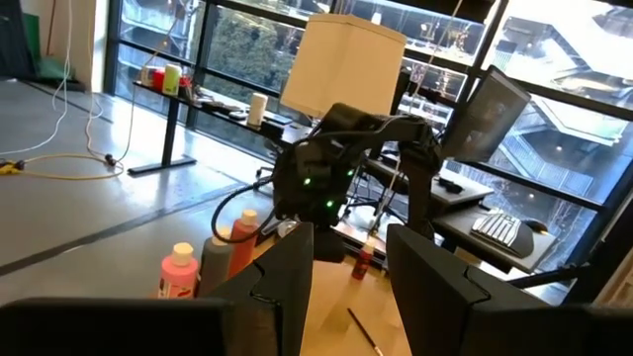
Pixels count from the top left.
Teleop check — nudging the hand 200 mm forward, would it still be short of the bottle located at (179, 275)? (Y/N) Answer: Y
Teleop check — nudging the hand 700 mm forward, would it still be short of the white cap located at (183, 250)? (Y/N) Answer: N
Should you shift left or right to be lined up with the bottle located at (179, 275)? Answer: The bottle located at (179, 275)? left.
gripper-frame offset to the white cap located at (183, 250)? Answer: Go 20.5 cm to the left, 19.3 cm down and 29.7 cm forward.
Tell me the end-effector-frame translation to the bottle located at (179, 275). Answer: The hand-frame displacement from the fingertips to the bottle located at (179, 275) is 20.9 cm to the left, 22.3 cm down and 28.0 cm forward.
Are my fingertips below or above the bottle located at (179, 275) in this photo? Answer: In the photo, the fingertips are above the bottle located at (179, 275).
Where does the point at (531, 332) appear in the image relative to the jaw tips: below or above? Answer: In the image, the point at (531, 332) is below the jaw tips.
